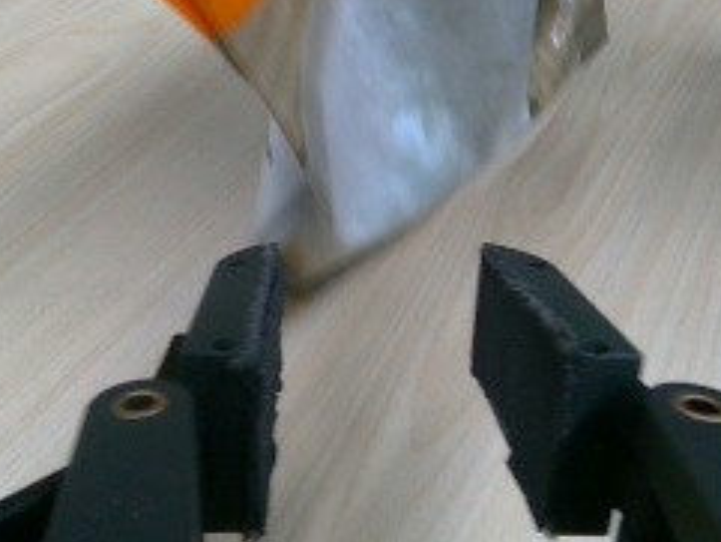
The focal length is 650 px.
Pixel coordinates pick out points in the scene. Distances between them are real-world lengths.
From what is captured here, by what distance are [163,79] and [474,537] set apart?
0.591ft

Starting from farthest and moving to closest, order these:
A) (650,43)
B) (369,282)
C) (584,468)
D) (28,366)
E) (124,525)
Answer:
(650,43) → (369,282) → (28,366) → (584,468) → (124,525)

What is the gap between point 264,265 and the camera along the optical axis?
3.89 inches

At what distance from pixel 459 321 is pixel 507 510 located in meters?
0.053

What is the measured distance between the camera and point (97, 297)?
17.6cm

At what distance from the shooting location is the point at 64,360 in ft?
0.540

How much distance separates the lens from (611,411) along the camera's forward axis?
0.247ft

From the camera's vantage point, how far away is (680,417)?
68mm

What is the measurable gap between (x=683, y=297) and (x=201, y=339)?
0.177 meters

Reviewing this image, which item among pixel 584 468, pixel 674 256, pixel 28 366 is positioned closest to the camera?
pixel 584 468

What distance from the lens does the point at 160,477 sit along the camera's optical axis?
0.059 m

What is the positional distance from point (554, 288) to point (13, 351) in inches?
5.49

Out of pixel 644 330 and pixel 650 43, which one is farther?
pixel 650 43

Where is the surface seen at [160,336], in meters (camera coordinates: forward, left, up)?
(0.173, 0.054, -0.018)

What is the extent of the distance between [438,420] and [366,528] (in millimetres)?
34

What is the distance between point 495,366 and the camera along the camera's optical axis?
0.318 ft

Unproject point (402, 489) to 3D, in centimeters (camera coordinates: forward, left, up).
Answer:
(16.0, -1.0, -5.3)

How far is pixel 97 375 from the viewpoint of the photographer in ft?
0.538

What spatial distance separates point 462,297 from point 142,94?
0.131m

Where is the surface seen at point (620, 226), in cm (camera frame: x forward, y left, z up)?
(22.1, -8.6, 1.5)

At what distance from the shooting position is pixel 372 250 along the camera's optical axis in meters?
0.199

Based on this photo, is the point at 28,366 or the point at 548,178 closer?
the point at 28,366

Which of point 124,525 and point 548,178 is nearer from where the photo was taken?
point 124,525
